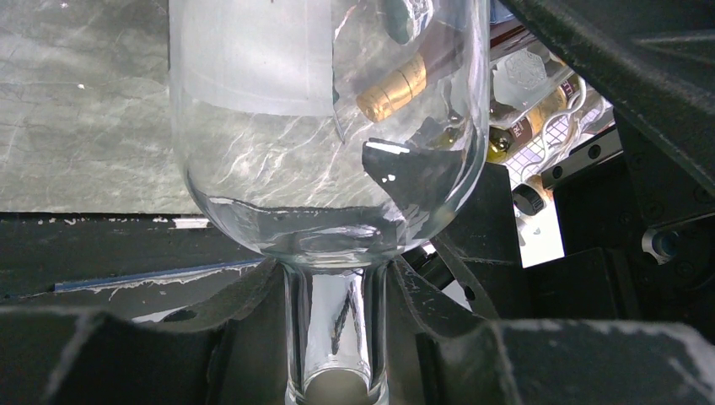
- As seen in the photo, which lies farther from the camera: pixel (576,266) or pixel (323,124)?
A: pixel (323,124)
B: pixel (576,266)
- B
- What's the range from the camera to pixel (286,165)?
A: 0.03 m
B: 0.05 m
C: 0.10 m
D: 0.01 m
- C
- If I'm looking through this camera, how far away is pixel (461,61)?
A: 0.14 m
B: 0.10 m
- B
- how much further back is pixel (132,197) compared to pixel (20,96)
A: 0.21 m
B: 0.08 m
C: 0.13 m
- B
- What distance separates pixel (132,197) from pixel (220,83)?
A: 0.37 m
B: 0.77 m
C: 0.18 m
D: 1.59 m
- C
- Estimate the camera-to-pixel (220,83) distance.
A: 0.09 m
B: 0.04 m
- A
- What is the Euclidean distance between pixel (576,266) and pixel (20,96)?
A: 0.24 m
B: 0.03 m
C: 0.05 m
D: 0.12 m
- A
